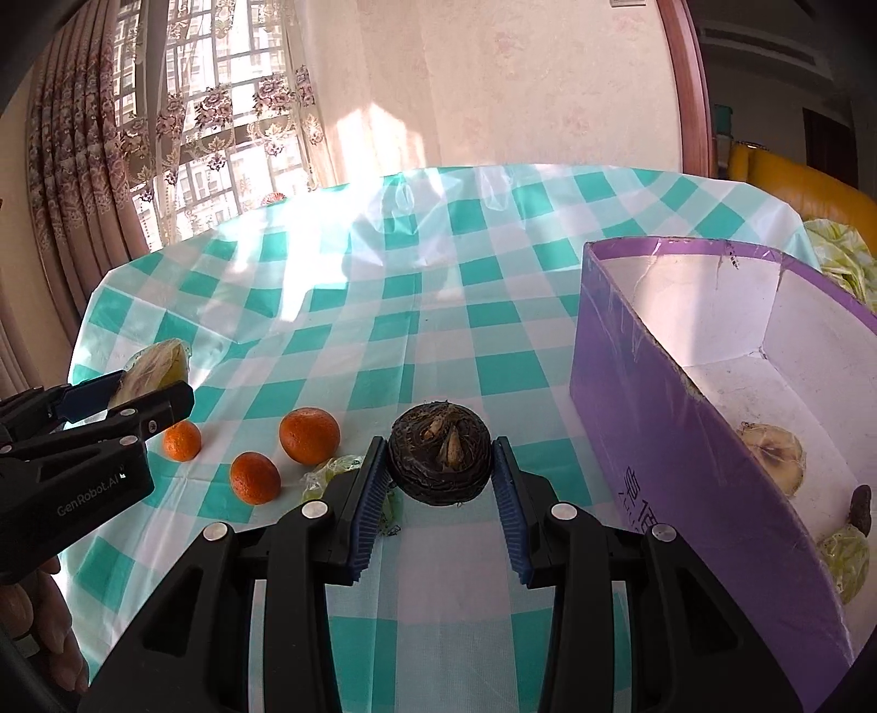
Prompt: To get the purple box at pixel (x=699, y=338) over to the dark brown round fruit at pixel (x=439, y=441), would it have to go right or left in the image?
Response: Left.

Prompt: Is the dark brown round fruit at pixel (x=439, y=441) too wide for fingers limited to a 1 centimetre opening?
Response: Yes.

Prompt: Would carrying the green checked cloth at pixel (x=366, y=300) to the purple box at pixel (x=699, y=338) move it farther from the camera or closer to the camera?
Response: Closer.

Prompt: Camera-relative depth: does the dark brown round fruit at pixel (x=439, y=441) move closer or farther to get to the green checked cloth at pixel (x=366, y=300)?
Response: Farther.

